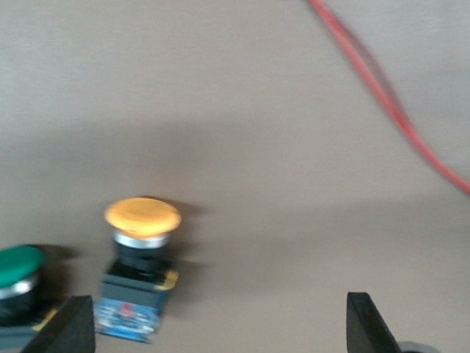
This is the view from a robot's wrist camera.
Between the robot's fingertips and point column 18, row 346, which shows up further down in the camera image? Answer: point column 18, row 346
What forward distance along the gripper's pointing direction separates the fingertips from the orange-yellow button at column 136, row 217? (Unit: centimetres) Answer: 7.6cm
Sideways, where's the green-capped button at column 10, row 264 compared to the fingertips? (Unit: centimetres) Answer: 13.1cm to the left
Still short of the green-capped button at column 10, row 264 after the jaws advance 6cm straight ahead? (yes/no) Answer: yes
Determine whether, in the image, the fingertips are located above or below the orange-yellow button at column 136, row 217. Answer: below
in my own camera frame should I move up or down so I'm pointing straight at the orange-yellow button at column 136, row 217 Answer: up
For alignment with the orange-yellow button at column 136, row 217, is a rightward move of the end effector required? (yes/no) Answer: no
